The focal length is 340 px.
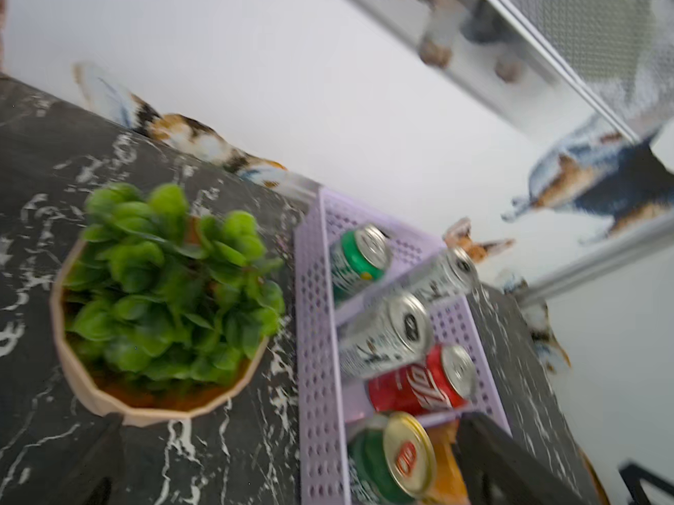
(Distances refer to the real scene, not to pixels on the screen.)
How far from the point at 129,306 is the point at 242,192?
0.31m

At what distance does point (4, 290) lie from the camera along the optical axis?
0.837 ft

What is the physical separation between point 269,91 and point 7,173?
0.29 m

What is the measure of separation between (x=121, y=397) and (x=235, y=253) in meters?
0.11

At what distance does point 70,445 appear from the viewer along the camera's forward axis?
242 millimetres

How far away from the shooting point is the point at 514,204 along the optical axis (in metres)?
0.62

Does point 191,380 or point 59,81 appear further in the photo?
point 59,81

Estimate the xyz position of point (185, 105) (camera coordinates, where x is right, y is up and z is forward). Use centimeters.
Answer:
(-19.5, 17.7, 41.3)

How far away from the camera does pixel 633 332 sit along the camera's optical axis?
0.74 meters

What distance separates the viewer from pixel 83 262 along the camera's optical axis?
0.18 metres

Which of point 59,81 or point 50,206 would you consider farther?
point 59,81

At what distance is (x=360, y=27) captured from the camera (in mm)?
369

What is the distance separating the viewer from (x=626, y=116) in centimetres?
34.0

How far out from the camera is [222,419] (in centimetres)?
32.0

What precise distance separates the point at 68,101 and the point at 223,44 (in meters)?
0.21

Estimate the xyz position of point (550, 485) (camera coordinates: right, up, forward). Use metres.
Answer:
(0.043, -0.044, 0.078)

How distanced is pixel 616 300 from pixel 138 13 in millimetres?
940

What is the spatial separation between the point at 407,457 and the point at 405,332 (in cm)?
9.0

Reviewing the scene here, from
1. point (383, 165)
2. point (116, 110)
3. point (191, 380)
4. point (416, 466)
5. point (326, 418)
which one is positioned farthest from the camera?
point (383, 165)

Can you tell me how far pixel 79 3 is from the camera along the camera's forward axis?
0.31 meters

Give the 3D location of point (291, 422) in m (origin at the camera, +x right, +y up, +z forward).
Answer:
(-0.050, -0.164, 0.361)

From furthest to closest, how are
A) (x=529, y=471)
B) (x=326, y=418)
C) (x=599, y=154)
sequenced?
(x=599, y=154)
(x=326, y=418)
(x=529, y=471)
